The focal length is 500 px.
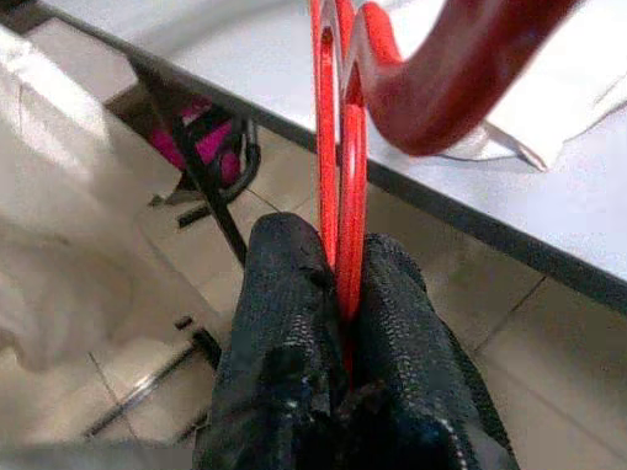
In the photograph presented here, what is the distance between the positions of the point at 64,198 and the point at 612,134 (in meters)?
0.50

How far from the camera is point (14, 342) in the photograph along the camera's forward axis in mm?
557

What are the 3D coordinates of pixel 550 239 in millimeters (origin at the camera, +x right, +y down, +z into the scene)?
(83, 1, 177)

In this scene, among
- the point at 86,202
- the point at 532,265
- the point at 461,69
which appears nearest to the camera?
the point at 461,69

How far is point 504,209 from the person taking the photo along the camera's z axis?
191mm

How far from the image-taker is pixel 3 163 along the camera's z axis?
0.47 m

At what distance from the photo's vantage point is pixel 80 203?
0.53 m

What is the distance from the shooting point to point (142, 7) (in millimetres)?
452

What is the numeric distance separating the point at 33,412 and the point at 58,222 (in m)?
0.69

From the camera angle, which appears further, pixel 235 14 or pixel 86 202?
pixel 86 202

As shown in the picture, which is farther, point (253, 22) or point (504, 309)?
point (504, 309)

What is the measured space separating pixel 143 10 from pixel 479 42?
474 mm

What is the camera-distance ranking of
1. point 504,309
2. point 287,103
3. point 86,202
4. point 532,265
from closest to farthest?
point 532,265 < point 287,103 < point 86,202 < point 504,309

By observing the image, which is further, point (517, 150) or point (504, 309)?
point (504, 309)

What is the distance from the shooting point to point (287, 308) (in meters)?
0.06

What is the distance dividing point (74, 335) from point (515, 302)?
2.344 feet

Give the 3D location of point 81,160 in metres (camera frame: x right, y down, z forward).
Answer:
(-0.241, -0.077, 0.503)

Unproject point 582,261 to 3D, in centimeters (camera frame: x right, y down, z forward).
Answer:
(8.9, 0.9, 16.9)

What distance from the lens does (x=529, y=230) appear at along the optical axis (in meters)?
0.18

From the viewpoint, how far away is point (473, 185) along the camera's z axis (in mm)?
204

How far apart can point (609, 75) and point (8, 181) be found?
51.6 centimetres

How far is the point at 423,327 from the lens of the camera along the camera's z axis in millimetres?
65

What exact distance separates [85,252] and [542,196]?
0.55 metres
